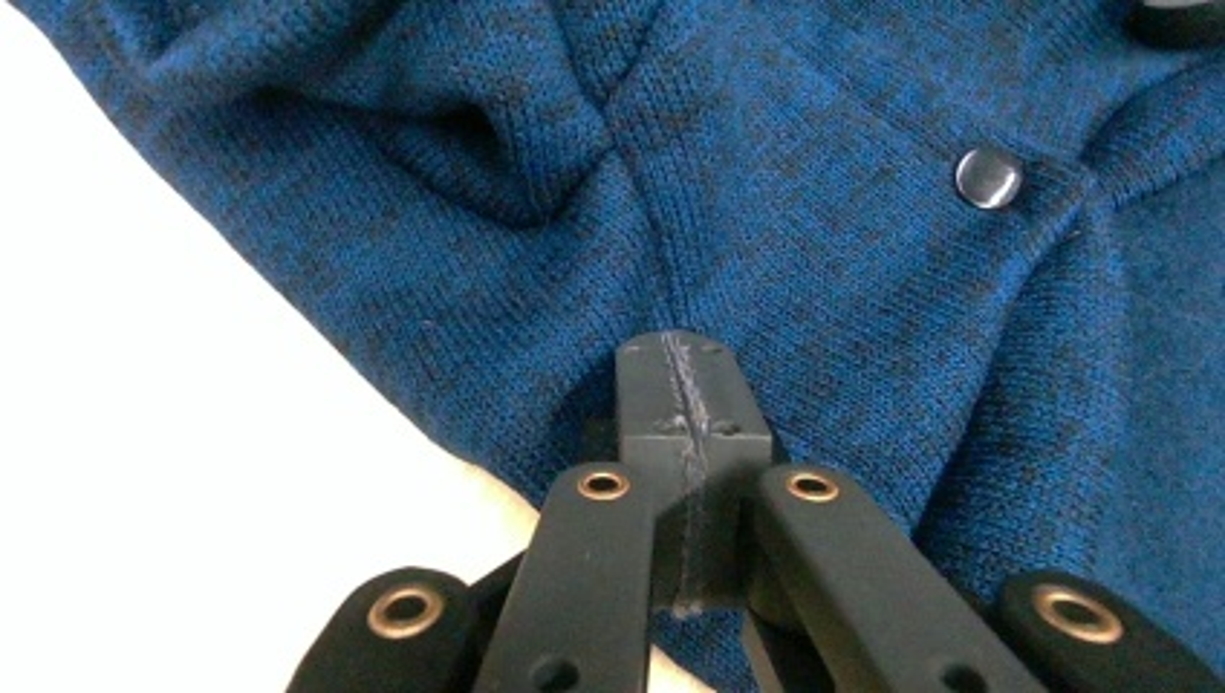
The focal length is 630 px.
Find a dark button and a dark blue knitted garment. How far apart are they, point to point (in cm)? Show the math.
Dark button: pixel (989, 166), depth ≈ 13.9 cm
Dark blue knitted garment: pixel (521, 180), depth ≈ 12.2 cm
Offset in the image plane ≈ 10.2 cm
Depth offset = 13.9 - 12.2 = 1.7 cm
Total distance = √(offset in the image plane² + depth offset²) = √(10.2² + 1.7²) = 10.3 cm
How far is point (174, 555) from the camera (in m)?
0.110
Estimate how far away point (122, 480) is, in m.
0.112
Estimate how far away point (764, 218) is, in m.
0.130
